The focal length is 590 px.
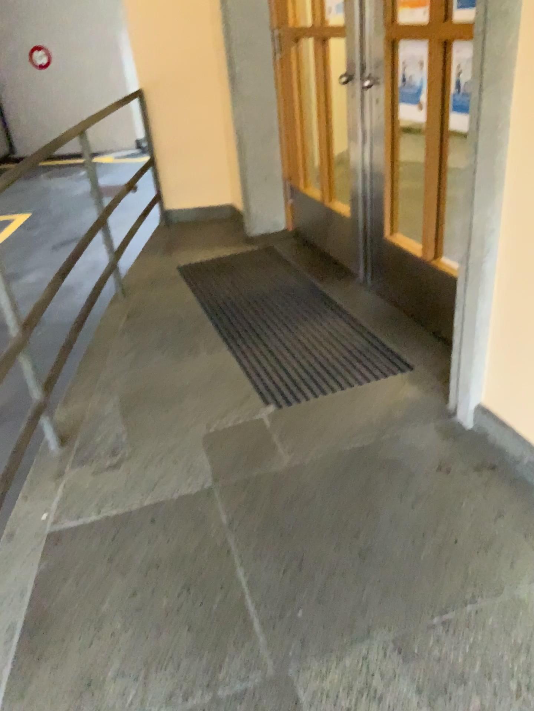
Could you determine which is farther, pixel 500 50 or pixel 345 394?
pixel 345 394

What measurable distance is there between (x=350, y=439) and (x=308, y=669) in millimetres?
853

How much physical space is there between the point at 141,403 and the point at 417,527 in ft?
3.95

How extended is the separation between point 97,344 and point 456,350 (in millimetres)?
1723

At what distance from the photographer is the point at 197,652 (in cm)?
143

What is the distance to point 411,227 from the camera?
3854mm

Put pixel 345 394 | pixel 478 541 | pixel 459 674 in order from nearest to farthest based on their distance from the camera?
pixel 459 674, pixel 478 541, pixel 345 394

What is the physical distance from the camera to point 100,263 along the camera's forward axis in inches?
119

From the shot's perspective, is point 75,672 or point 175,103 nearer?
point 75,672

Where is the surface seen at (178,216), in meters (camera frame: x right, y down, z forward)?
(-0.66, -0.99, 4.50)

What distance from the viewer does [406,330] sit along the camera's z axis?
271cm

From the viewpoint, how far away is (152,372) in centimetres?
260

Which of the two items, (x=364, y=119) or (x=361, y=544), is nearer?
(x=361, y=544)

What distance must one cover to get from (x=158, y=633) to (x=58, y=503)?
645mm

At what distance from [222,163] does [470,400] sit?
296 cm

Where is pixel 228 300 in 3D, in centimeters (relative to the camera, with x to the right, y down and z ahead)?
(-20, -26, 320)

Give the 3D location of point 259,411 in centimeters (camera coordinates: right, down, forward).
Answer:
(-3, 24, 228)

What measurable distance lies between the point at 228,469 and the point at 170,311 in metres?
1.35

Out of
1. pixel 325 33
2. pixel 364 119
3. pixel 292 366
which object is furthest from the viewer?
pixel 325 33

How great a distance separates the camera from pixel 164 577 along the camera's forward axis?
164 centimetres

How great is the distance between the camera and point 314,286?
10.7 feet

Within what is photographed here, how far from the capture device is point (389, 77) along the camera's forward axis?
8.32ft

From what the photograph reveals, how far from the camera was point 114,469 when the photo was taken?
2064mm
